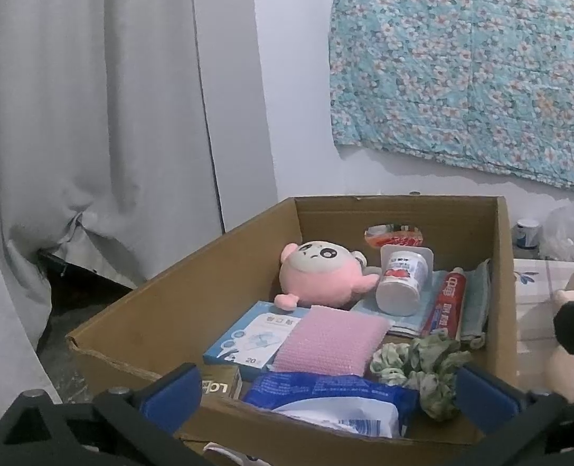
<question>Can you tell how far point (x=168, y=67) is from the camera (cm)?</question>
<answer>128.0 cm</answer>
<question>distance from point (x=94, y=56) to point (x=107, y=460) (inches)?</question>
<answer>53.3 in</answer>
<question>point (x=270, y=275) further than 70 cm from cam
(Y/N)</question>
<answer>N</answer>
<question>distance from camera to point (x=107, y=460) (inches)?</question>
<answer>2.4 in</answer>
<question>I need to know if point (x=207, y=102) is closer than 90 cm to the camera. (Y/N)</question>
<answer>N</answer>
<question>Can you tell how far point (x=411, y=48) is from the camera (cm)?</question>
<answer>152.4 cm</answer>
